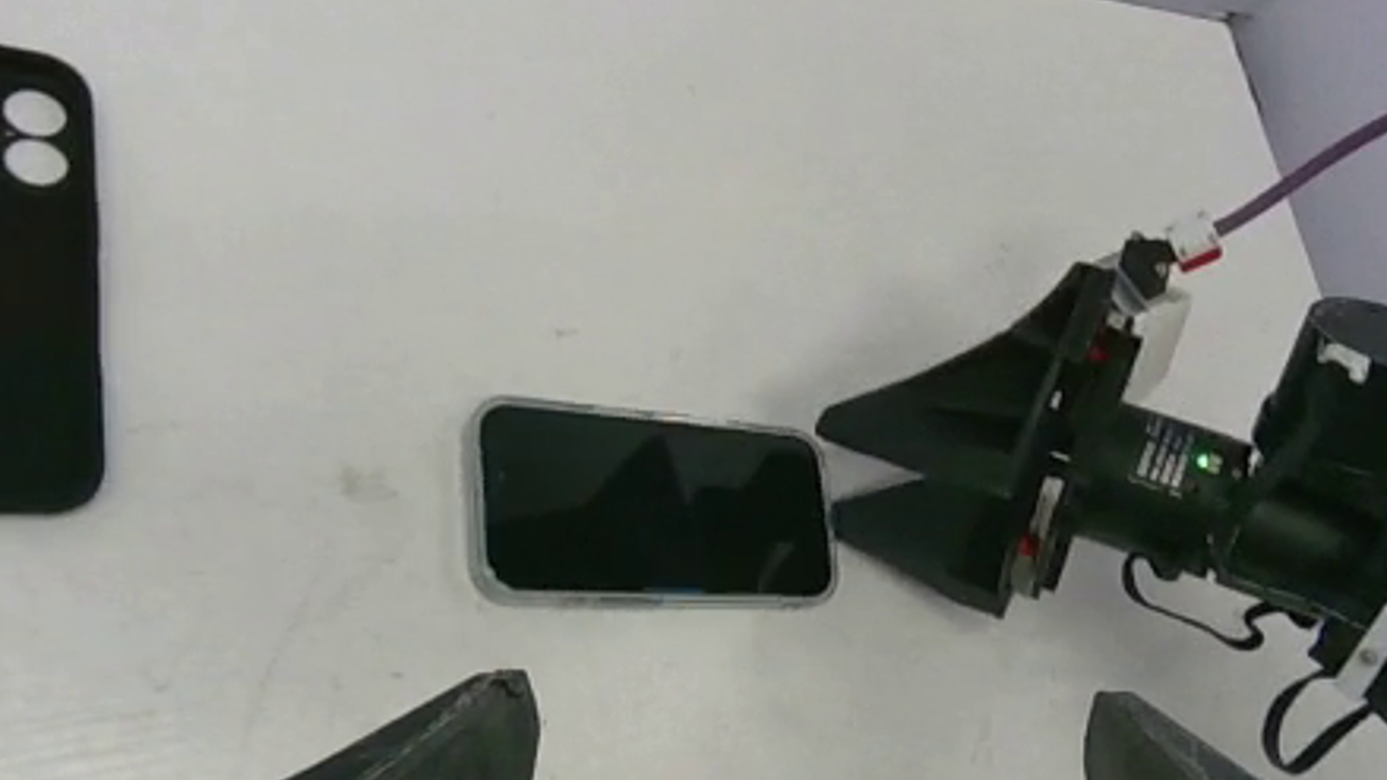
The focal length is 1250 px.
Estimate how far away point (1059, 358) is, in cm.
45.1
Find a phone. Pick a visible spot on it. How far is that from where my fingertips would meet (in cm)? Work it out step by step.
Where the fingertips would meet: at (804, 713), depth ≈ 14.9 cm
Phone: at (605, 506), depth ≈ 47.1 cm
Ahead = object depth − fingertip depth = 47.1 − 14.9 = 32.2 cm
Right of the fingertips ≈ -8.6 cm
Down from the fingertips ≈ -4.1 cm
Straight-line distance = √(ahead² + right² + down²) = √(32.2² + (-8.6)² + (-4.1)²) = 33.6 cm
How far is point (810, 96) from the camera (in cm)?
59.1
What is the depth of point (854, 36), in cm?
61.9
